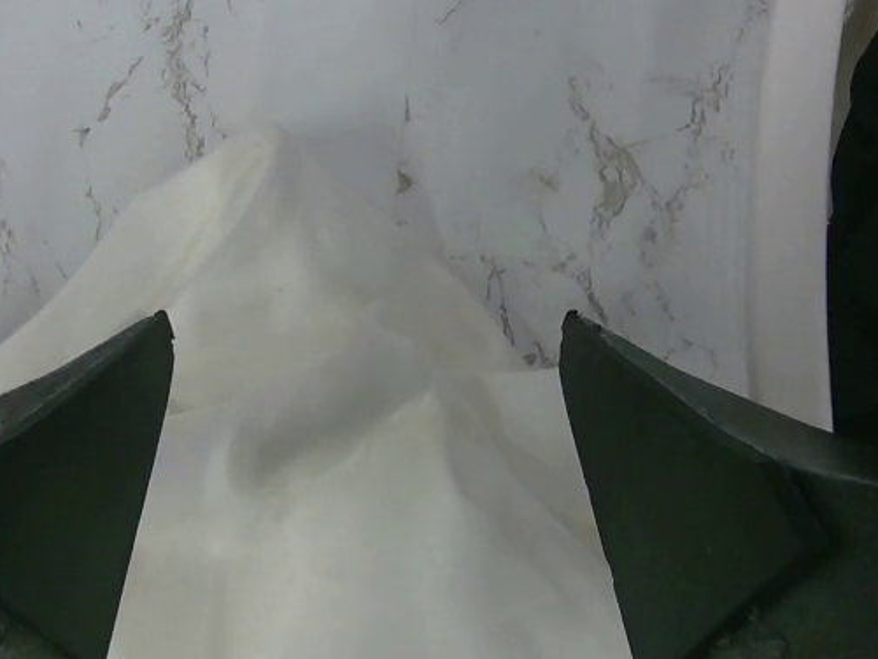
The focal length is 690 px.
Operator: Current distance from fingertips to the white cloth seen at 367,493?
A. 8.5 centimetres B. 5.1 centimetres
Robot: A
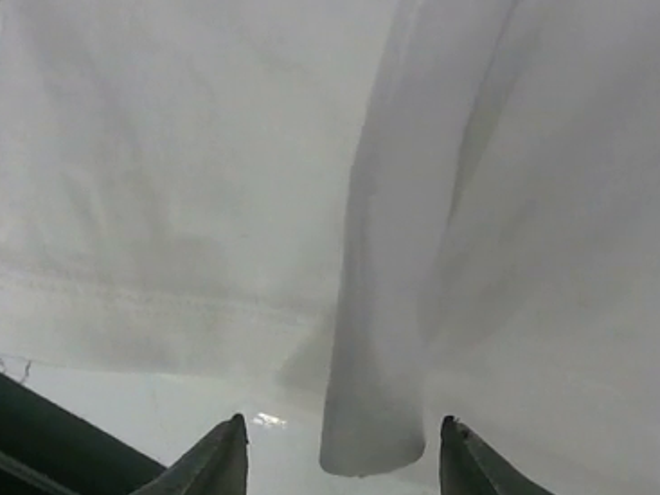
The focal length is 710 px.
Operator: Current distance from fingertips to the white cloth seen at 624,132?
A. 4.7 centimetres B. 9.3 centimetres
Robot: B
